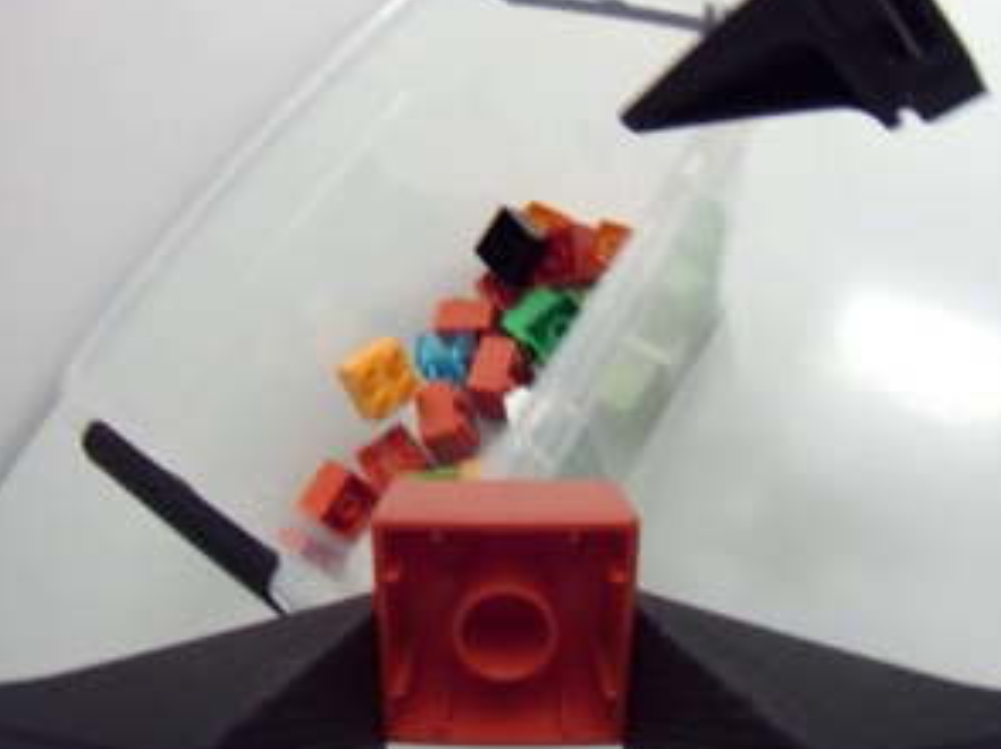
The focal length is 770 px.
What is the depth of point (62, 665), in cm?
41.4
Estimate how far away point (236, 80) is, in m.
0.560
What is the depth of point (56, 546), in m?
0.461
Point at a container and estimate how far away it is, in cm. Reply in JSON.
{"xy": [447, 120], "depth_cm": 38.5}
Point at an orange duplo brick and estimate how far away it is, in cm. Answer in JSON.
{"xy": [509, 556], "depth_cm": 9.5}
